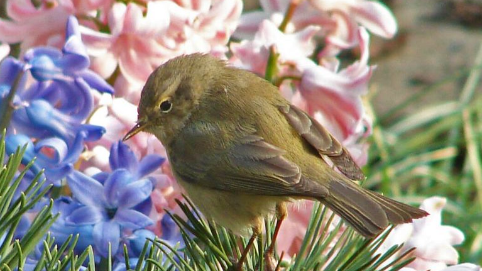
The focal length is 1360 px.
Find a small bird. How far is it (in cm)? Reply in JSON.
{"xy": [251, 149], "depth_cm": 45.9}
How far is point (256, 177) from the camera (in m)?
0.443
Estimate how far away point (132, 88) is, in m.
0.456
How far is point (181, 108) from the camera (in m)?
0.487
